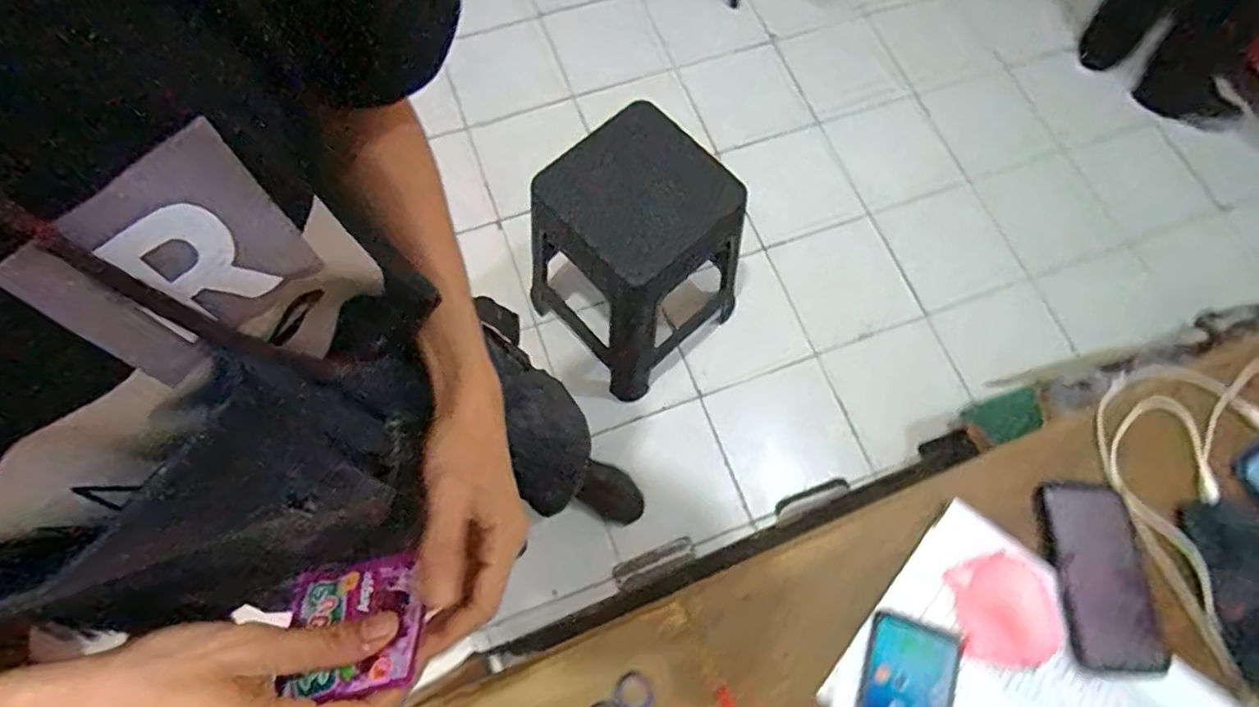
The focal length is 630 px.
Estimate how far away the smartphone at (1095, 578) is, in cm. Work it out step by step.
Edge pixels: (1070, 481), (1127, 674)
Actual span parallel to the image plane ≈ 18.7 cm
Apparent span = sqrt((1127 - 1070)^2 + (674 - 481)^2) = 201 px
Depth = focal length * actual span / apparent span = 630 * 18.7 / 201 = 58.6 cm
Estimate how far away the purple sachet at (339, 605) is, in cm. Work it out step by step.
Edge pixels: (290, 625), (424, 625)
Actual span parallel to the image plane ≈ 7.1 cm
Apparent span = 424 - 290 = 134 px
Depth = focal length * actual span / apparent span = 630 * 7.1 / 134 = 33.4 cm
